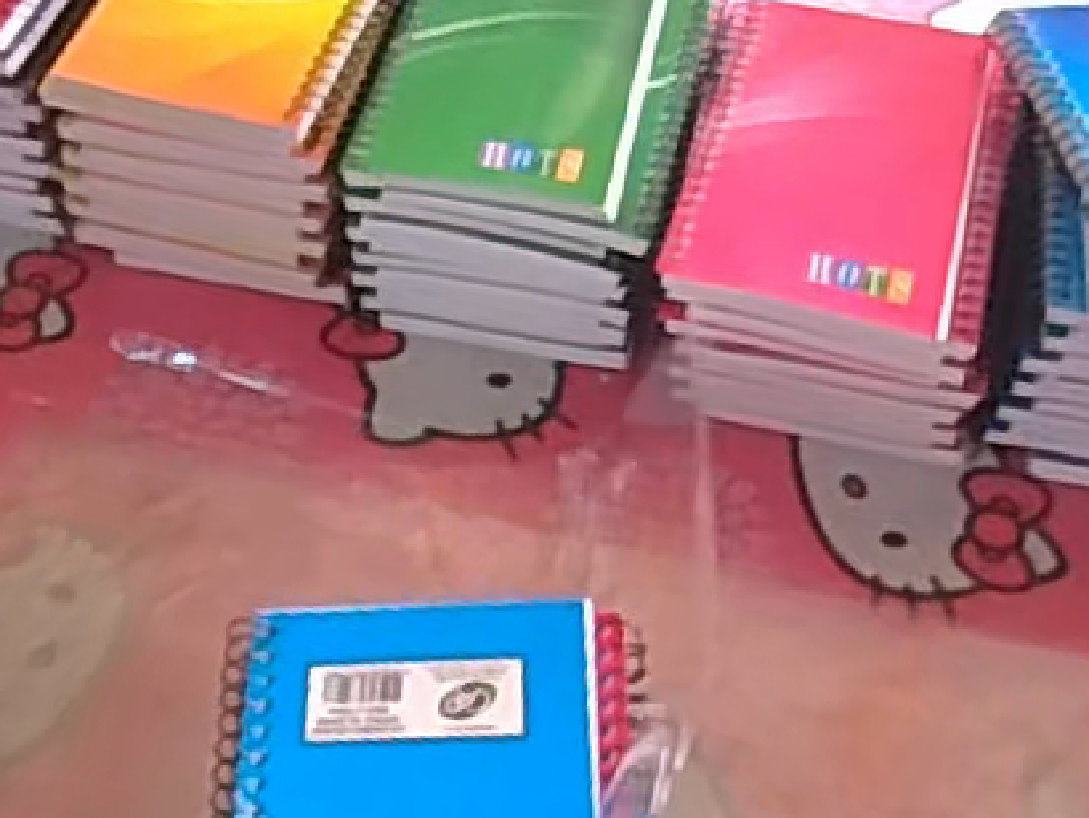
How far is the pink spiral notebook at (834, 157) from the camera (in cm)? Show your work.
Edges: (900, 21), (844, 347)
Real size ≈ 10.2 cm
Apparent size = √((900 − 844)² + (347 − 21)²) = 331 px
Focal length ≈ 1590 px
Distance = focal length × real size ÷ apparent size = 1590 × 10.2 ÷ 331 = 49.0 cm
